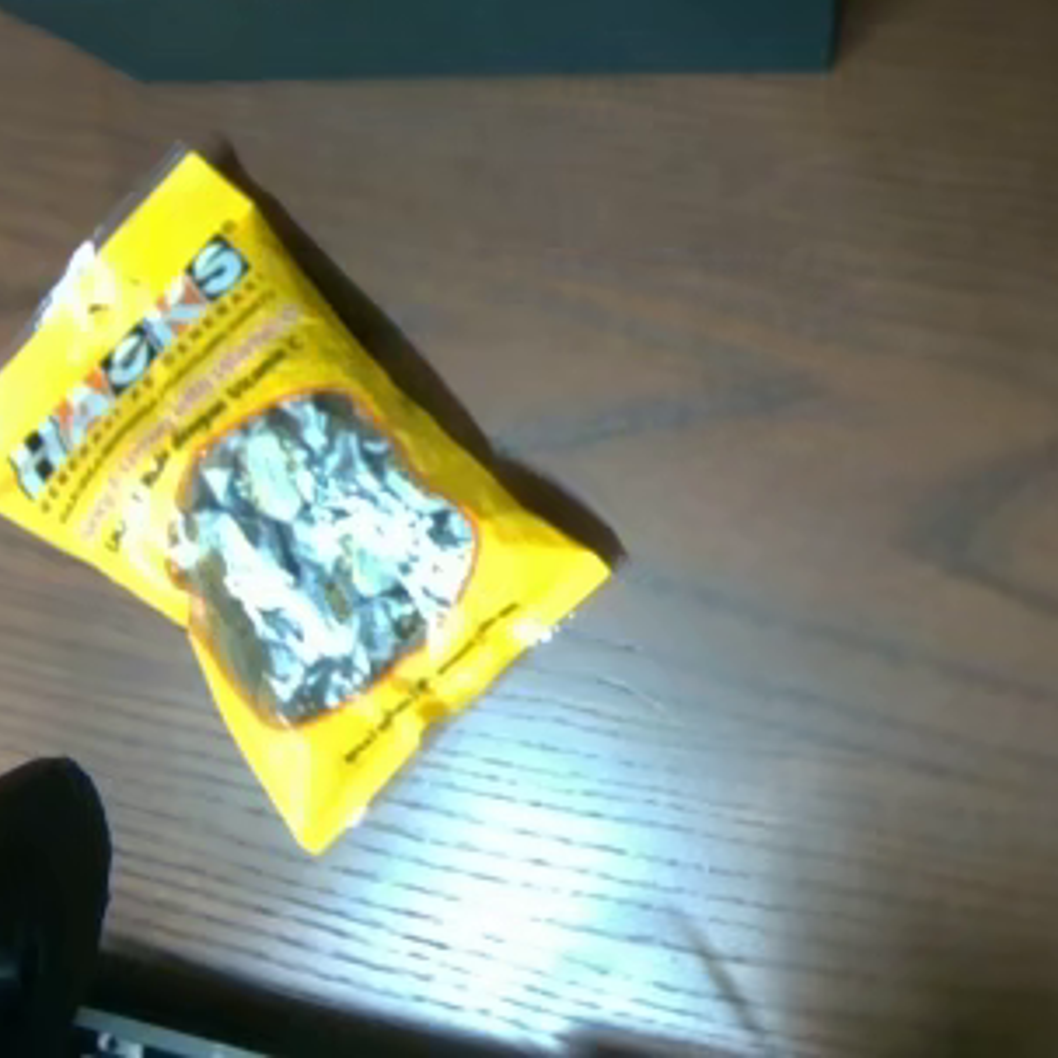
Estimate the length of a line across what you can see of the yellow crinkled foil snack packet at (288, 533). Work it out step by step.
True size ~ 16.4 cm
Edge pixels: (55, 290), (456, 708)
Apparent size = sqrt((456 - 55)**2 + (708 - 290)**2) = 579 px
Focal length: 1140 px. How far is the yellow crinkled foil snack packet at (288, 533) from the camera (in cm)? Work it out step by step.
Depth = focal length * true size / apparent size = 1140 * 16.4 / 579 = 32.3 cm
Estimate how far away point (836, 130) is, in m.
0.309
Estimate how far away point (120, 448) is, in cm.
30.3
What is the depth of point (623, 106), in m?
0.317
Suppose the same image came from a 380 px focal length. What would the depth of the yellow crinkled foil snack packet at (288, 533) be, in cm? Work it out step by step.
Depth = focal length * true size / apparent size = 380 * 16.4 / 579 = 10.8 cm
